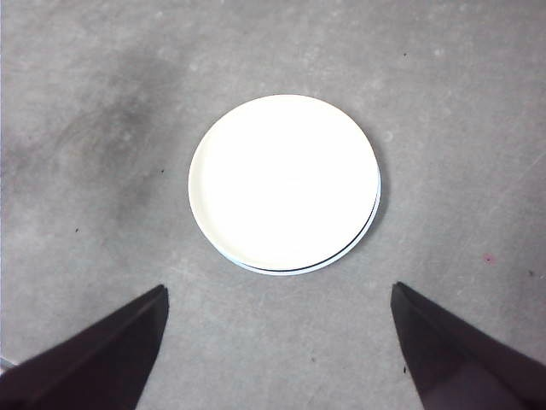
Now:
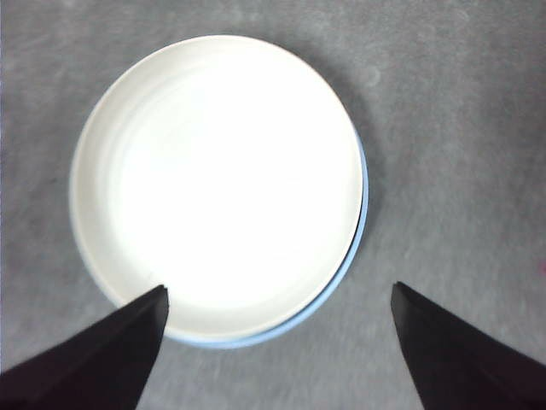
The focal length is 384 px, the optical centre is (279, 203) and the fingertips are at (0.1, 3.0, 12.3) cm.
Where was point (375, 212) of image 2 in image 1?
[381, 214]
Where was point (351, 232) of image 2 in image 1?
[364, 221]
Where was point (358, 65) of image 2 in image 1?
[379, 129]
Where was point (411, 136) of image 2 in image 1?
[409, 172]
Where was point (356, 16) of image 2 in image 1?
[380, 102]
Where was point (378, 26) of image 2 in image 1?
[394, 109]
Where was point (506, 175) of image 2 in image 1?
[466, 201]
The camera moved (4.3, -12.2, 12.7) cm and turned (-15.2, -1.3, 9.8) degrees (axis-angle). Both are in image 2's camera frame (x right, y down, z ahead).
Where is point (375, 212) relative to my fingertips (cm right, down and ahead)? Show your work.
In image 1: (381, 214)
Lens distortion: small
With the camera's turn undone = (381, 214) rotated by (15.2, 1.3, -9.8) degrees = (386, 91)
Shift in y = 91 - 212 = -121 px
Pixels from centre = 91 - 203 = -112 px
Depth = (focal length * move down - pixels from centre * move ahead) / shift = (384 * (-12.2) - (-112) * 12.7) / (-121) = (-4684.8 - (-1422.4)) / (-121) = -3262.4 / (-121) = 27.0 cm
Right of the camera = (x - centre x) * depth / focal length = (375 - 279) * 27.0 / 384 = 6.8 cm
Down from the camera = (y - centre y) * depth / focal length = (212 - 203) * 27.0 / 384 = 0.6 cm
Offset = (right, down, depth) - fingertips = (6.8, 0.6, 27.0) - (0.1, 3.0, 12.3) = (6.7, -2.4, 14.7) cm
If I closed now, would that point be between the fingertips? no
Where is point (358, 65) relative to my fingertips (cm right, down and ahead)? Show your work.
In image 1: (379, 129)
Lens distortion: small
With the camera's turn undone = (379, 129) rotated by (15.2, 1.3, -9.8) degrees = (374, -5)
Shift in y = -5 - 65 = -70 px
Pixels from centre = -5 - 203 = -208 px
Depth = (focal length * move down - pixels from centre * move ahead) / shift = (384 * (-12.2) - (-208) * 12.7) / (-70) = (-4684.8 - (-2641.6)) / (-70) = -2043.2 / (-70) = 29.2 cm
Right of the camera = (x - centre x) * depth / focal length = (358 - 279) * 29.2 / 384 = 6.0 cm
Down from the camera = (y - centre y) * depth / focal length = (65 - 203) * 29.2 / 384 = -10.5 cm
Offset = (right, down, depth) - fingertips = (6.0, -10.5, 29.2) - (0.1, 3.0, 12.3) = (5.9, -13.5, 16.9) cm
If I closed now, would that point be between the fingertips? no
